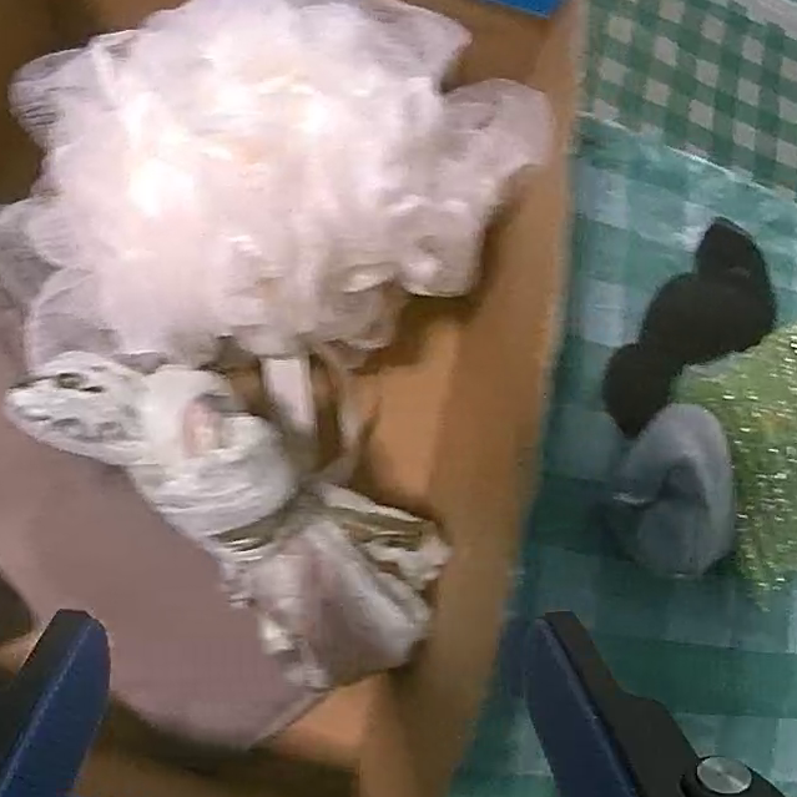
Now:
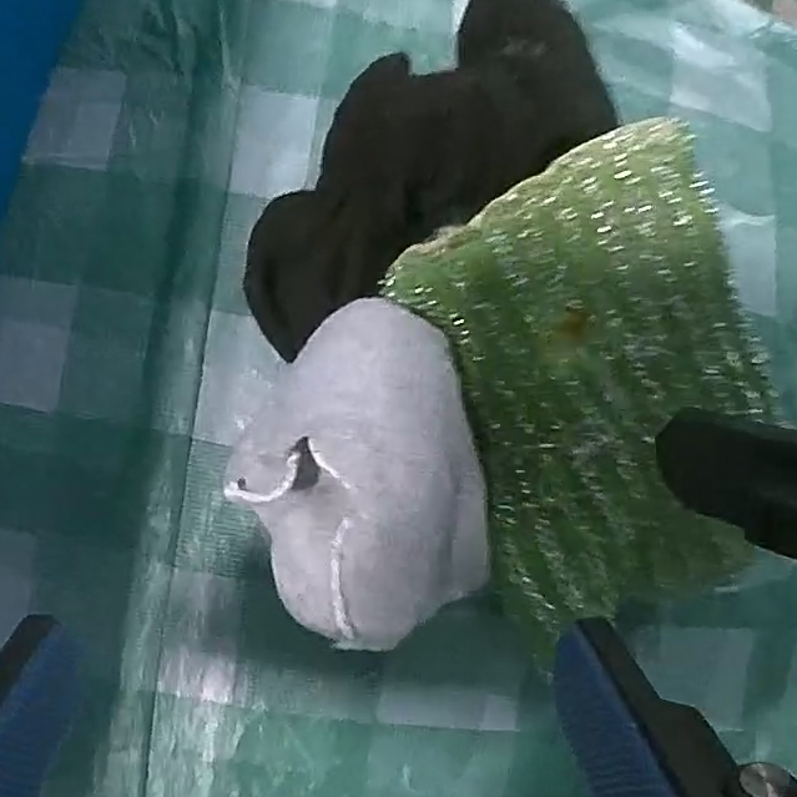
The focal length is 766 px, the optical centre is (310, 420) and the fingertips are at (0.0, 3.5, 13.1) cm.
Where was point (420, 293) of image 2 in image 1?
[707, 401]
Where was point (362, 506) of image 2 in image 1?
[697, 507]
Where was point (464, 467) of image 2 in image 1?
[729, 488]
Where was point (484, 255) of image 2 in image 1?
[738, 382]
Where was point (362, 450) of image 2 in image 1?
[694, 478]
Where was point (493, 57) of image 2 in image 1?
[724, 276]
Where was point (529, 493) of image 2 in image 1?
[753, 502]
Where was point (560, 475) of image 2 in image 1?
[767, 494]
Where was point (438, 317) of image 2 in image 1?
[715, 411]
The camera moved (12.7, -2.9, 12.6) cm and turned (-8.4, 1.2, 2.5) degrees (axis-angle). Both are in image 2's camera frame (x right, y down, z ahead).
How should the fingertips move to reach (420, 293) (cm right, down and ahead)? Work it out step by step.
Match in image 1: (707, 401)
Lens distortion: too large to triangulate
Depth by eye ≈ 14.4 cm
Right of the camera = (x - centre x) × depth / focal length = (420 - 310) × 14.4 / 766 = 2.1 cm
Down from the camera = (y - centre y) × depth / focal length = (293 - 420) × 14.4 / 766 = -2.4 cm
From the fingertips = (right, down, depth) - fingertips = (2.1, -2.4, 14.4) - (0.0, 3.5, 13.1) = (2.1, -5.9, 1.3) cm
Would the fingertips close on that exact spot? no
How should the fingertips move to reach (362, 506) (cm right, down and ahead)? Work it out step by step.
Match in image 1: (697, 507)
Lens distortion: too large to triangulate
Depth by eye ≈ 13.2 cm
Right of the camera = (x - centre x) × depth / focal length = (362 - 310) × 13.2 / 766 = 0.9 cm
Down from the camera = (y - centre y) × depth / focal length = (506 - 420) × 13.2 / 766 = 1.5 cm
From the fingertips = (right, down, depth) - fingertips = (0.9, 1.5, 13.2) - (0.0, 3.5, 13.1) = (0.9, -2.0, 0.1) cm
Would the fingertips close on that exact spot? no
